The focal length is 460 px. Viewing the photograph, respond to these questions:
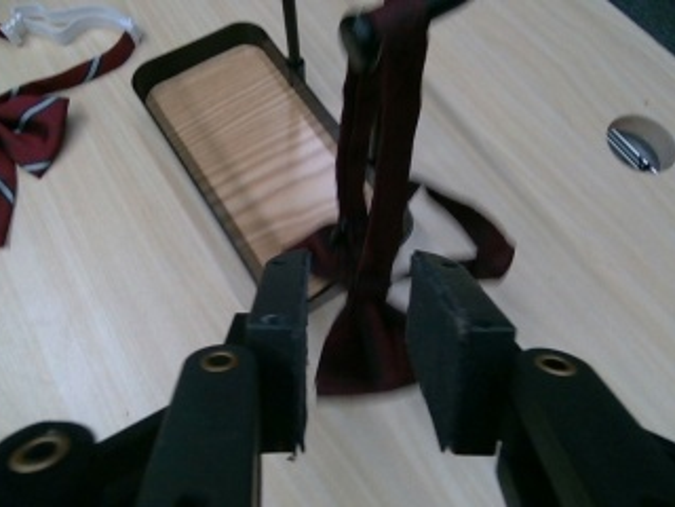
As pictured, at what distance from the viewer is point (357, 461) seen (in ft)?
0.808

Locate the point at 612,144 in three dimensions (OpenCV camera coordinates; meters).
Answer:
(0.196, -0.078, 0.337)

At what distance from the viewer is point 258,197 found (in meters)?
0.290

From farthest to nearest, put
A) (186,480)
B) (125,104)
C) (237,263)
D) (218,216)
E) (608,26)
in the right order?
(608,26) → (125,104) → (237,263) → (218,216) → (186,480)

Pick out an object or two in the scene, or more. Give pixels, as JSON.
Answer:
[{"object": "hanging bow tie", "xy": [363, 353]}]

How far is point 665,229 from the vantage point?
314 mm

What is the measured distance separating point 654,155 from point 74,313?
403 mm

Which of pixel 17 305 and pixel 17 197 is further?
pixel 17 197

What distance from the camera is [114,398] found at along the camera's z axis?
0.249 metres

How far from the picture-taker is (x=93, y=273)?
0.275m

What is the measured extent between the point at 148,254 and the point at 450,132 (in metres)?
0.222

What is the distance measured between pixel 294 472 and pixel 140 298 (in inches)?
5.27

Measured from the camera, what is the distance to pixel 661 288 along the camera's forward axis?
0.297 metres

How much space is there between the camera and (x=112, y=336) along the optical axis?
261 mm

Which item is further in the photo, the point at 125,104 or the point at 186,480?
the point at 125,104

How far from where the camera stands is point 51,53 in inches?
13.24

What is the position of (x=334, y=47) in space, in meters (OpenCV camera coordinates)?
(-0.003, -0.159, 0.354)
